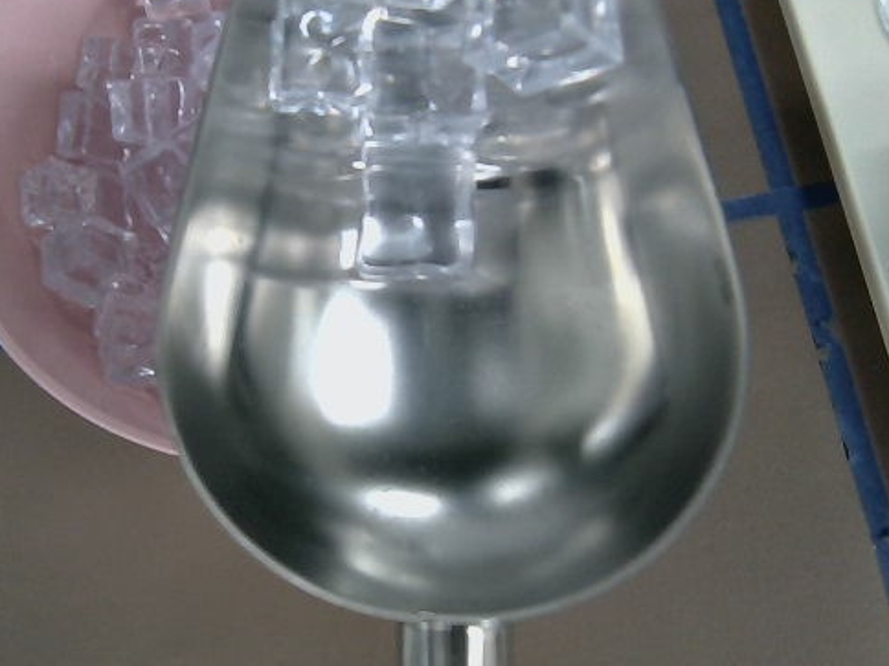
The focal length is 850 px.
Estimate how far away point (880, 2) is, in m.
0.337
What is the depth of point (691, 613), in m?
0.298
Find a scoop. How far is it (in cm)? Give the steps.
Pixel: (460, 452)
Edge pixels: (166, 404), (742, 378)
Apparent span = sqrt((742 - 166)^2 + (404 - 378)^2) = 577 px
Actual span: about 9.8 cm
Depth = focal length * actual span / apparent span = 850 * 9.8 / 577 = 14.4 cm
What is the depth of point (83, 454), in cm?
32.0
